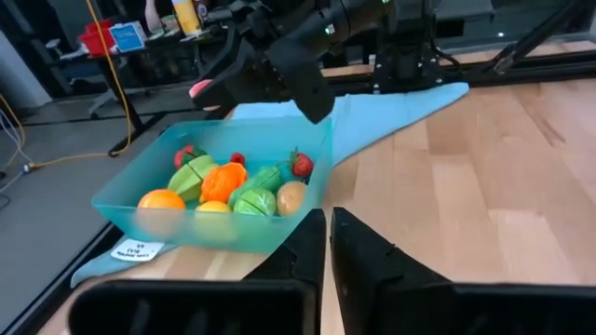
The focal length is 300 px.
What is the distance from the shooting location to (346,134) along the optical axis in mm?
472

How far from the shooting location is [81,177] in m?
2.283

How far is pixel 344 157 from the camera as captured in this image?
42.6cm

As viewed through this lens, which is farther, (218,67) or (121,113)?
(121,113)

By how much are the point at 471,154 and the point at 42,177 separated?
10.120 feet

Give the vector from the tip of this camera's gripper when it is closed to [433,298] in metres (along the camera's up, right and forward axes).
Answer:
(0.002, 0.008, -0.070)

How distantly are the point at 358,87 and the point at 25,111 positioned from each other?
4.879 m

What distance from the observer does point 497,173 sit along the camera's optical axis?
0.348 m

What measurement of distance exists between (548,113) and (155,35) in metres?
2.104

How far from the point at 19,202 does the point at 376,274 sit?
2.959 meters

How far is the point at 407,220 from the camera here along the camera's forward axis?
319 mm

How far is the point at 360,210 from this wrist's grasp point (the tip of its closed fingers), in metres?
0.241

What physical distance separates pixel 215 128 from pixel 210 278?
9.18 inches

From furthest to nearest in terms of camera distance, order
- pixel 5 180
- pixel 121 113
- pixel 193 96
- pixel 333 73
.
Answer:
1. pixel 121 113
2. pixel 5 180
3. pixel 333 73
4. pixel 193 96

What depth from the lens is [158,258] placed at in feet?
1.122

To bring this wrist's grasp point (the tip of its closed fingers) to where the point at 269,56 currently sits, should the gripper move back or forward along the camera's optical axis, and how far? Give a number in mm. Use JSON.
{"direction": "forward", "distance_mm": 107}

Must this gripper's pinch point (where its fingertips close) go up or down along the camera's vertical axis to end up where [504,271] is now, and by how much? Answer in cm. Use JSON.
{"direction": "down", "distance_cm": 6.7}

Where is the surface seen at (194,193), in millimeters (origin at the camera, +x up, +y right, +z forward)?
(-30, -142, 400)

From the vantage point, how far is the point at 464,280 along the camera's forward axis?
0.835 feet

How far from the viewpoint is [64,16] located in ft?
10.699

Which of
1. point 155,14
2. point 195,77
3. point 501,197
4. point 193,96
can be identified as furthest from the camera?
point 195,77

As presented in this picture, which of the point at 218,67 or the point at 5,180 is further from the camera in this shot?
the point at 5,180

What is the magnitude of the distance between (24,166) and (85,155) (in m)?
0.599

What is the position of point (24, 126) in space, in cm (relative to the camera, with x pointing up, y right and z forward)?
(53.6, -332.5, 359.5)

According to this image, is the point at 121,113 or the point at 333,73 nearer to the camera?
the point at 333,73

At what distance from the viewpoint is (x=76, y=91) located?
12.393 feet

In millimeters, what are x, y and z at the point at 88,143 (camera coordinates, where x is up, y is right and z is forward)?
(249, -1971, 2781)
